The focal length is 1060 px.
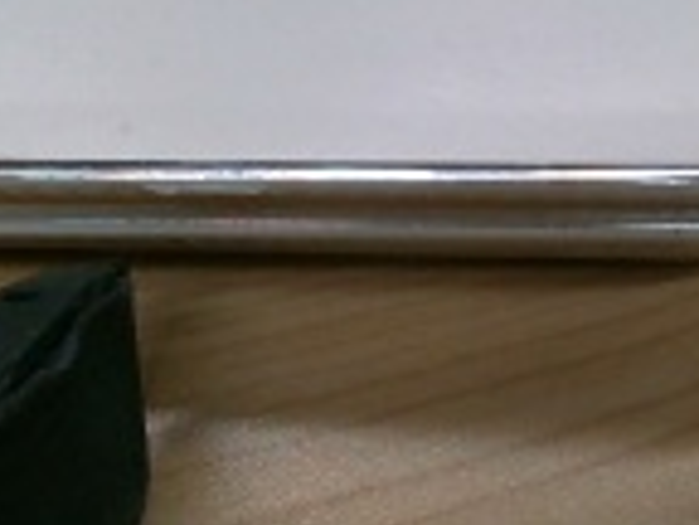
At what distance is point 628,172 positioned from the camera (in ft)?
0.286

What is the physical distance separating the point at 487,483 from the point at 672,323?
0.026 meters

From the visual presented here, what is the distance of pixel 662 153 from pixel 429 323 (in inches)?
1.22

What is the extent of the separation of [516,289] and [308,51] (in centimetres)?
3.6

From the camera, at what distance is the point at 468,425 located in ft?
0.344

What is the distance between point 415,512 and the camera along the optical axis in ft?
0.332

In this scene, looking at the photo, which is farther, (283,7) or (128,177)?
(283,7)

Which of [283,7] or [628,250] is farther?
[283,7]

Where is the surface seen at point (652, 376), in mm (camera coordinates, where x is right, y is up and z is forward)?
(31, -12, 106)

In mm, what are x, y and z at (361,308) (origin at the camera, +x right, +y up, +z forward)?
(2, -5, 112)

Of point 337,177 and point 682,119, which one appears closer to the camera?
point 337,177

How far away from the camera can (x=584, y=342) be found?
0.108 m

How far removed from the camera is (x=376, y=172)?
9.0 centimetres

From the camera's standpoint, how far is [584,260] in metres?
0.112

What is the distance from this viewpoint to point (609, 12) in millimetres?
120

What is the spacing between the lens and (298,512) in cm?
10.2

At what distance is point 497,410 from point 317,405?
18 mm
